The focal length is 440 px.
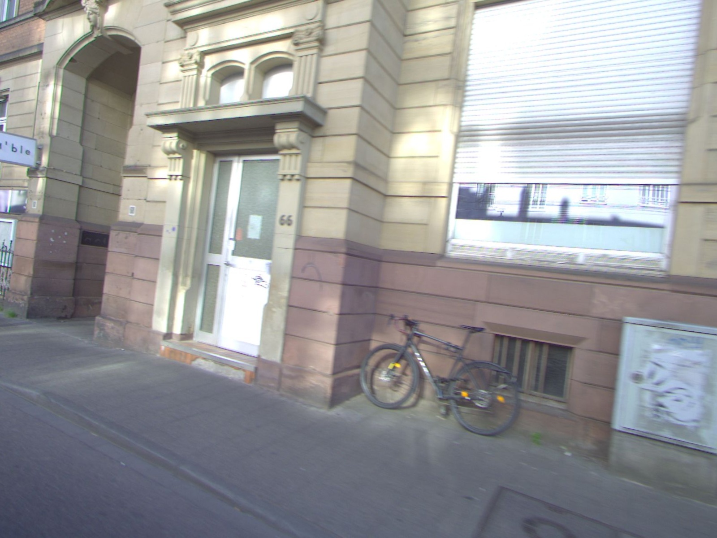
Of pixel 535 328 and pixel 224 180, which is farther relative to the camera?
pixel 224 180

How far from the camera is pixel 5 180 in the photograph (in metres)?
10.5

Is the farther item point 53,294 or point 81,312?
point 81,312

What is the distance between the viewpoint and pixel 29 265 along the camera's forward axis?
7.81m

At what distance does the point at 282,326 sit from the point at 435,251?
6.54 ft

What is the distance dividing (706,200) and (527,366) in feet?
7.27

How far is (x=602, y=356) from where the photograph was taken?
439 centimetres

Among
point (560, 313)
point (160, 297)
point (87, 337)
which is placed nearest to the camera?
point (560, 313)

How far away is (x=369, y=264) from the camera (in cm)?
531

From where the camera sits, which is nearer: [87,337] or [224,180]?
[224,180]

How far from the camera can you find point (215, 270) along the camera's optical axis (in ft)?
20.0

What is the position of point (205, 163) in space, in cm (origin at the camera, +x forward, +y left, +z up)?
(617, 215, 142)

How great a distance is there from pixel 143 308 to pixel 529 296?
5124 millimetres

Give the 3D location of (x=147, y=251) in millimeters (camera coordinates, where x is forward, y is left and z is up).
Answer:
(6265, 3052, 245)

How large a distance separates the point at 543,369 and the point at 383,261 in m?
2.16

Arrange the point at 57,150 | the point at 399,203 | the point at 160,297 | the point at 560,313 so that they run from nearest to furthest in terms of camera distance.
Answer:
the point at 560,313 → the point at 399,203 → the point at 160,297 → the point at 57,150

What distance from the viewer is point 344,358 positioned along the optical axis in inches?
197

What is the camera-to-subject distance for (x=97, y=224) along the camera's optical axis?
29.4 ft

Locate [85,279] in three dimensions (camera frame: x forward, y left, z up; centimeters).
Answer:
(880, 558, -22)

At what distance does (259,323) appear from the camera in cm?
558

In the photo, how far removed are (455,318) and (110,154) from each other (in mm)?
7954

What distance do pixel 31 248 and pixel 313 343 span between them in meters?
6.31

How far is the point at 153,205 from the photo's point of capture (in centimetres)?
638
